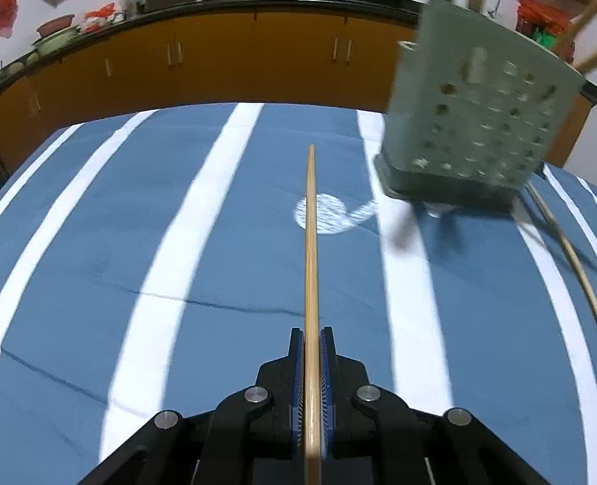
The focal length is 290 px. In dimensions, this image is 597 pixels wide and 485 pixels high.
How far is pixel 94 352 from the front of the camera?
0.118 m

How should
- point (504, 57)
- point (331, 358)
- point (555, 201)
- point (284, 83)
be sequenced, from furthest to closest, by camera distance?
1. point (284, 83)
2. point (555, 201)
3. point (504, 57)
4. point (331, 358)

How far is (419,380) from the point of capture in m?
0.119

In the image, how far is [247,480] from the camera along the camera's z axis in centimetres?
4.7

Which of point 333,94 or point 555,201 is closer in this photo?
point 555,201

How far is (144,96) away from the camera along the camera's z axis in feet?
4.139

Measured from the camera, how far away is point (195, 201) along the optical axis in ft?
0.643

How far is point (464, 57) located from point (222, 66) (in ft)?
4.461

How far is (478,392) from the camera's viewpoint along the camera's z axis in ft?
0.370

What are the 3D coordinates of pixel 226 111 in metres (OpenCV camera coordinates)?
(-0.081, -0.146, 0.295)

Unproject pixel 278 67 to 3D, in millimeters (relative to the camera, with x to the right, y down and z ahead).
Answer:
(-99, -813, 1183)

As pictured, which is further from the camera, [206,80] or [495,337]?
[206,80]

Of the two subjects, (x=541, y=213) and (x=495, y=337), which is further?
(x=541, y=213)

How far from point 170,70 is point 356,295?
4.943 ft

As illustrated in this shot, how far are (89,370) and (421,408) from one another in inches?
6.54

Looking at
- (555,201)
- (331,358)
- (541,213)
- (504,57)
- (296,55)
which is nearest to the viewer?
(331,358)

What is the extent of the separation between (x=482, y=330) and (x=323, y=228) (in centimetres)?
11.6

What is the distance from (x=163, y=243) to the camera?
169 millimetres

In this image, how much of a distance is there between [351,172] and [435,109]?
0.290 feet

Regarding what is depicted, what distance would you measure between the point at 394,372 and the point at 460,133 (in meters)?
0.157

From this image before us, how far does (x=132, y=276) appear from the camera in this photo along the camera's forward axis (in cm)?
15.1

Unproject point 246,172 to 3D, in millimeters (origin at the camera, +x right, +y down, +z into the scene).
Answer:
(-41, -54, 220)

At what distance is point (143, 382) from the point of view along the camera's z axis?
112mm
